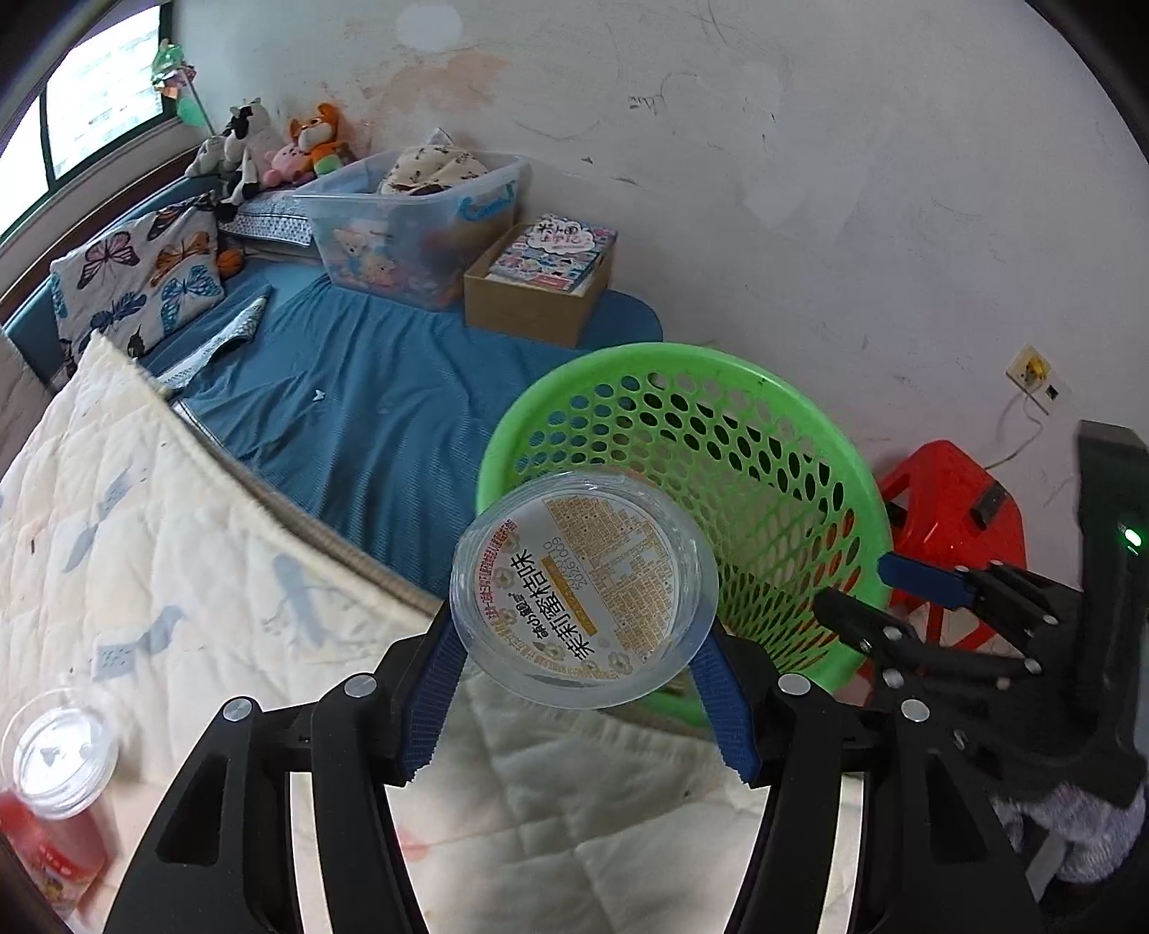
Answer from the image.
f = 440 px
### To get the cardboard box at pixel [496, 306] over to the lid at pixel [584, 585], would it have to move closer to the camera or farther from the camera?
closer

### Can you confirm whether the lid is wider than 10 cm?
no

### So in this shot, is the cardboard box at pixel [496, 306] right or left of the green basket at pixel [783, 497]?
left

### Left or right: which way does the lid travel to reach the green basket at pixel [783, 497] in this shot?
right

